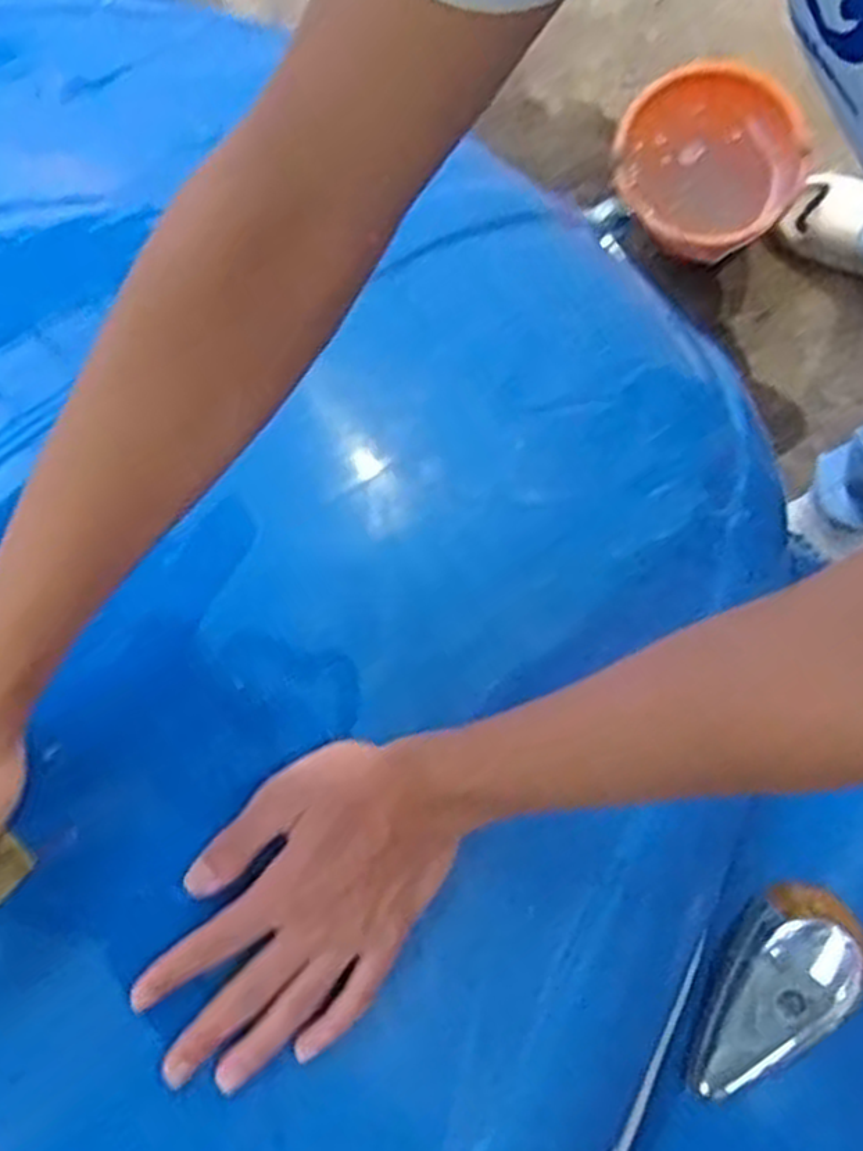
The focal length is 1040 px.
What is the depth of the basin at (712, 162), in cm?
138.6
